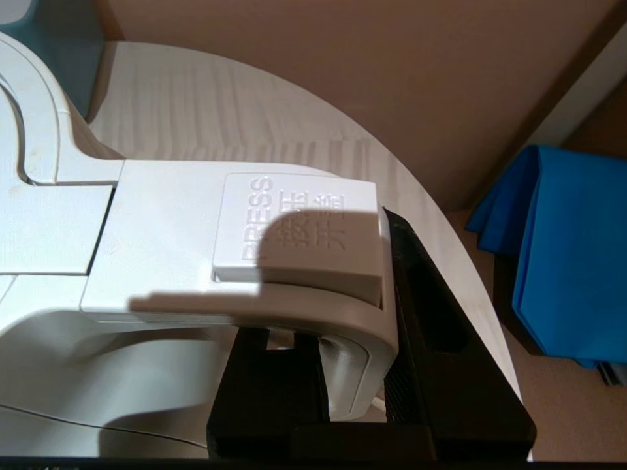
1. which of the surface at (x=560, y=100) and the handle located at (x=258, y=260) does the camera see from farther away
The surface at (x=560, y=100) is deeper.
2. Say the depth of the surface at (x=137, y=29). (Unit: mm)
388 mm or so.
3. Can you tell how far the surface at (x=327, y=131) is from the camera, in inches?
It's roughly 12.9 in from the lens.
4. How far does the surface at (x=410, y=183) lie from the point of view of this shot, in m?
0.305 m, roughly.
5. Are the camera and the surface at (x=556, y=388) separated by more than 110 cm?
Nope.
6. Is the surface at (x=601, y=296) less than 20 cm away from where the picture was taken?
Nope.
